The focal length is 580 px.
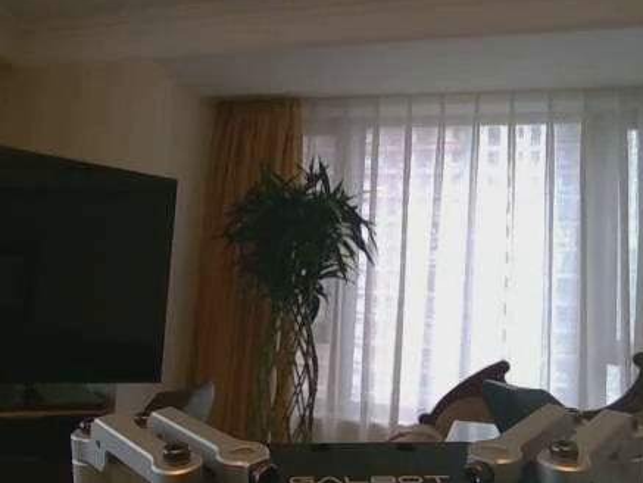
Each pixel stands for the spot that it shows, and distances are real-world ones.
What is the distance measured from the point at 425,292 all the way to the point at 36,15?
244.9cm

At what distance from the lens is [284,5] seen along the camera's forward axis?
2.63 metres

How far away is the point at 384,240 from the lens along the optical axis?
3288 mm

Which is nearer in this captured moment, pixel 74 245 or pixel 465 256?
pixel 74 245

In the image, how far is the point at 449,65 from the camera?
2.78 m

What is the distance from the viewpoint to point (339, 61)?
275.8cm

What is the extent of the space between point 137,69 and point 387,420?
2.22 metres

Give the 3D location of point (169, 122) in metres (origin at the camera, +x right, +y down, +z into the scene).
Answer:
(-0.785, -0.613, 3.020)

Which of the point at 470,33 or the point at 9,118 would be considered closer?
the point at 470,33

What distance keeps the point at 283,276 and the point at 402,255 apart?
35.49 inches

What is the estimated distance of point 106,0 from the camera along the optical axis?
2726mm

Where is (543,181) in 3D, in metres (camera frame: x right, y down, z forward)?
(1.193, -0.319, 3.121)

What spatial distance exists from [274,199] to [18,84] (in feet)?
5.04

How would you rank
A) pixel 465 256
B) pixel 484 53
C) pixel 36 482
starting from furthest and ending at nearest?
1. pixel 465 256
2. pixel 484 53
3. pixel 36 482

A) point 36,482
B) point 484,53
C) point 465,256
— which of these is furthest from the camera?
point 465,256

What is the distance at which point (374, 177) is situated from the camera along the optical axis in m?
3.35

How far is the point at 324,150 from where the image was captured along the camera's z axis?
3.45 m

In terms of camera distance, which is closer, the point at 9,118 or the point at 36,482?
the point at 36,482

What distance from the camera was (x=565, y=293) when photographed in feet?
9.89

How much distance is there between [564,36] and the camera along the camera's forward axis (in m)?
2.39

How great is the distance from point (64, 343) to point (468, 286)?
201.5 centimetres

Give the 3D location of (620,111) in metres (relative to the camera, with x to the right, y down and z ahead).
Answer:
(1.582, -0.689, 3.079)

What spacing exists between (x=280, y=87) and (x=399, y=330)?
147.7cm
